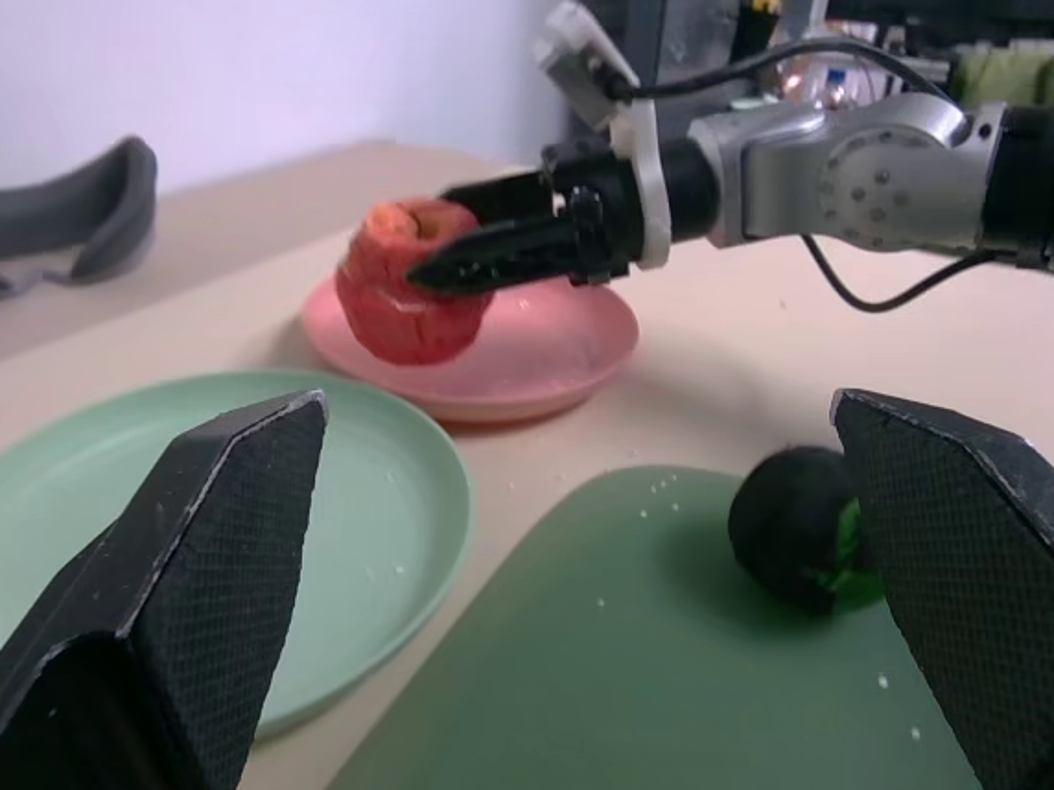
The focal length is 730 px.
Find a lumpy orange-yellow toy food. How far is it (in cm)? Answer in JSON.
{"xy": [409, 326], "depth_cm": 34.5}
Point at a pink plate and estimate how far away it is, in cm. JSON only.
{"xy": [553, 339], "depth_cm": 43.3}
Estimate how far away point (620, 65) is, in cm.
30.6
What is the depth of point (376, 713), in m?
0.221
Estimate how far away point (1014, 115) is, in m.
0.279
